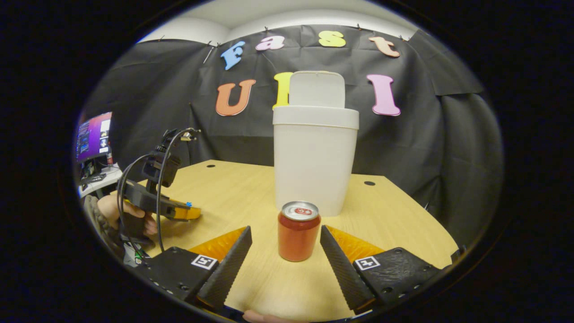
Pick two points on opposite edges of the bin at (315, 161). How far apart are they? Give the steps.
Actual size ≈ 19.0 cm
Edges: (273, 143), (356, 143)
Apparent size = 356 − 273 = 83 px
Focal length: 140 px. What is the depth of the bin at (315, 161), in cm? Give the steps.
Depth = focal length × actual size ÷ apparent size = 140 × 19.0 ÷ 83 = 32.0 cm
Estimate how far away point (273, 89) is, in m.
0.752
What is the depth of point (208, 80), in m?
0.795
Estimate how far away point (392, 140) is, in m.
0.605
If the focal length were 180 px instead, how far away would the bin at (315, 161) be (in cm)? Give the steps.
Depth = focal length × actual size ÷ apparent size = 180 × 19.0 ÷ 83 = 41.2 cm
